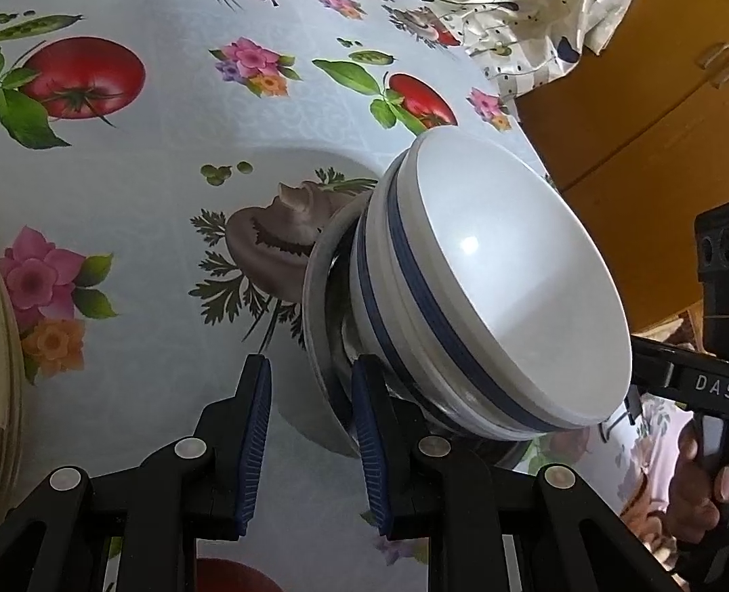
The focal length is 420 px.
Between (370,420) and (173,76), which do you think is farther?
(173,76)

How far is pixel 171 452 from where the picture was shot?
2.91 inches

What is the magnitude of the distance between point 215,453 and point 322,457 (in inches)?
3.34

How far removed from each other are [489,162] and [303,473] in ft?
0.46

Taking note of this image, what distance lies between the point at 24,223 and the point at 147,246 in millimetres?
52

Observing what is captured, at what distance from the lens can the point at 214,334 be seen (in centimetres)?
14.9

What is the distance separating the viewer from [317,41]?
0.864ft

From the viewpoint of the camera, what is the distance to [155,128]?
16.4 cm

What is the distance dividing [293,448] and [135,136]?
5.92 inches

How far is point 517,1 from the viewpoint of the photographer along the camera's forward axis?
542 mm

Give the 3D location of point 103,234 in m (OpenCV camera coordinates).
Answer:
(-0.099, -0.022, 0.135)

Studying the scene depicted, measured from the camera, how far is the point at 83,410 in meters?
0.11

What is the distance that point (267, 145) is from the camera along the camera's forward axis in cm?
19.7

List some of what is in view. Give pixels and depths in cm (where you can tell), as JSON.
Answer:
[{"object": "steel bowl", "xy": [321, 294]}, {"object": "flowered table", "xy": [149, 30], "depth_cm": 18.3}]

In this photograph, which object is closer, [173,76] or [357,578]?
[357,578]

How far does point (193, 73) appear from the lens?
189 millimetres

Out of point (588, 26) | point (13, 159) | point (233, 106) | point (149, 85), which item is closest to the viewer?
point (13, 159)

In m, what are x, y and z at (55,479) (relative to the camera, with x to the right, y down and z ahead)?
(-0.058, 0.038, 0.059)
